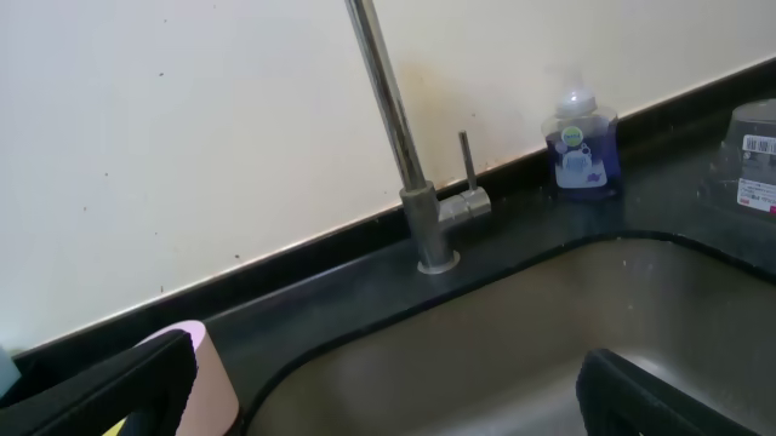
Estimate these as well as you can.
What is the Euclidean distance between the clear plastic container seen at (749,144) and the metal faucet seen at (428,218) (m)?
0.288 m

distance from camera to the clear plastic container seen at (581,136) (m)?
0.457 m

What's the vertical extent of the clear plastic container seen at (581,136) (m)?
0.121 m

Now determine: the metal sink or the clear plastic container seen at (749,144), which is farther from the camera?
The metal sink

